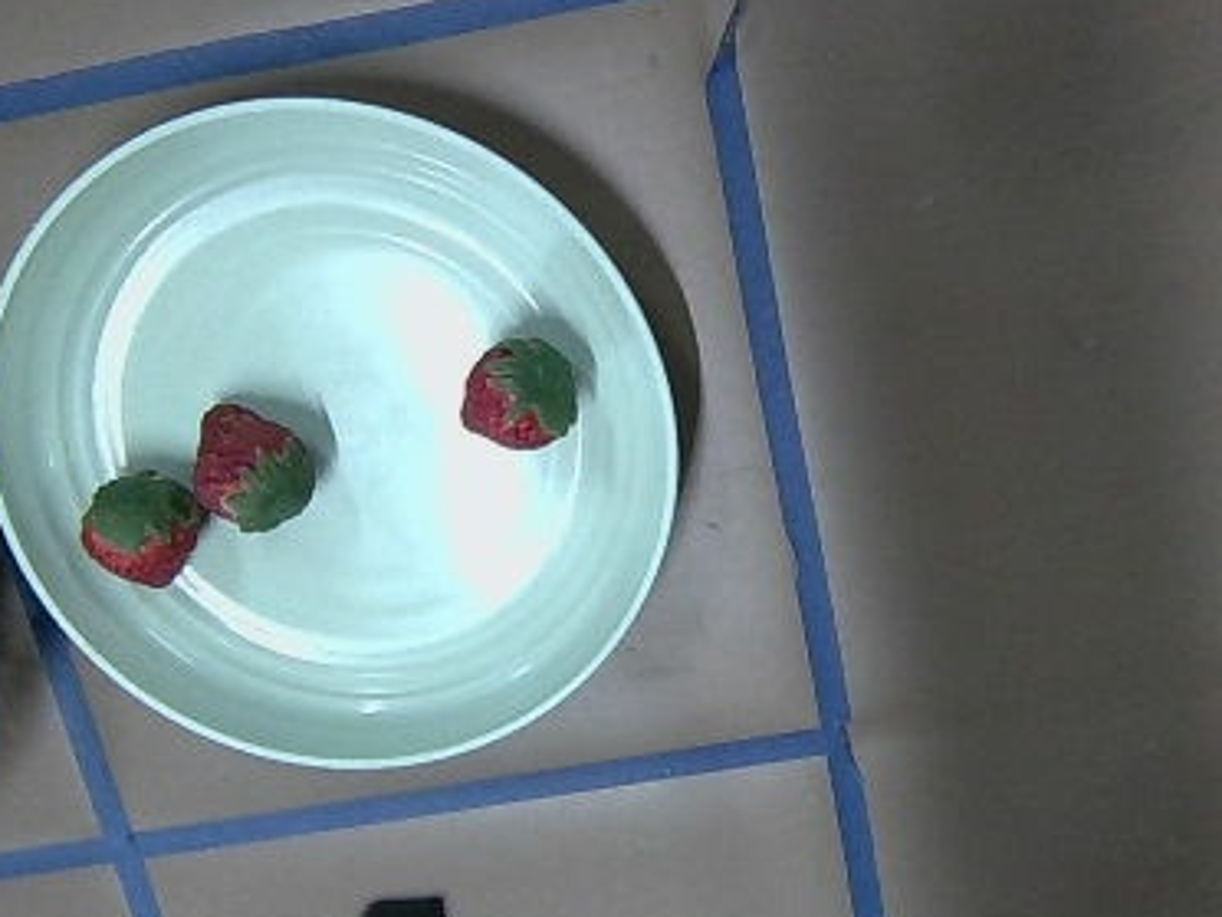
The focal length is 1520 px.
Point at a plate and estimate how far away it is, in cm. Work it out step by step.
Pixel: (353, 248)
Edges: (328, 100), (328, 767)
Apparent span = 767 - 100 = 667 px
Physical span: about 19.7 cm
Distance = focal length * physical span / apparent span = 1520 * 19.7 / 667 = 44.9 cm
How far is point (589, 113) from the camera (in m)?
0.423
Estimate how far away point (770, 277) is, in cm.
43.6
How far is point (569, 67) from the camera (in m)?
0.419
